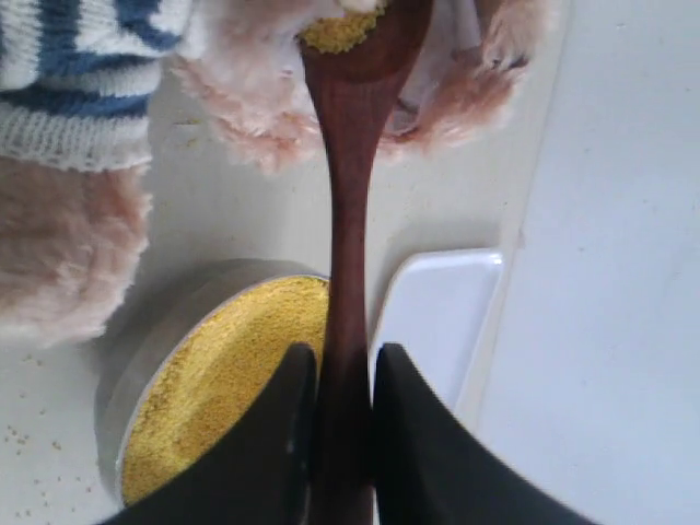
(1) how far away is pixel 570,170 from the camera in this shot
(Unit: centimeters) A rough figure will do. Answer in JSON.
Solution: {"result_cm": 53}
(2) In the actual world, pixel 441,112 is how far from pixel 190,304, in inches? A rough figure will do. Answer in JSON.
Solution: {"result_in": 5}
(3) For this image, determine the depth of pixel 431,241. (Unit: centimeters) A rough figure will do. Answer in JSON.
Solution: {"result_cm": 45}
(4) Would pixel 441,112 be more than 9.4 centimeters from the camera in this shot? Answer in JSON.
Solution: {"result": true}
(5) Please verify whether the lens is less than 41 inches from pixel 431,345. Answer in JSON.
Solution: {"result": true}
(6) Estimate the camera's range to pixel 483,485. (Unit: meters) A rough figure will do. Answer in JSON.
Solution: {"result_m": 0.07}
